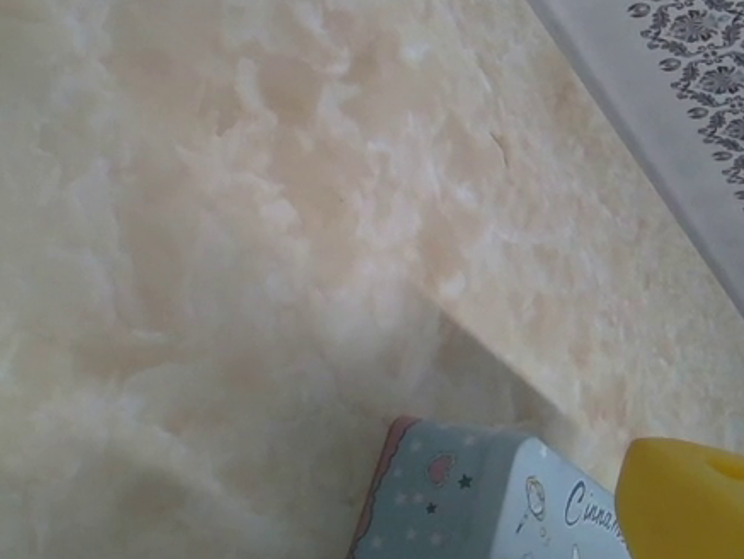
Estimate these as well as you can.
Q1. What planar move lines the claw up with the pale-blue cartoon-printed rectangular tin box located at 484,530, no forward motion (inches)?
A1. 3.3 in right and 6.6 in down, roughly.

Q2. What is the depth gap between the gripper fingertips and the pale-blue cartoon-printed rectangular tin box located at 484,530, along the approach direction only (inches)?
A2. 5.0 in.

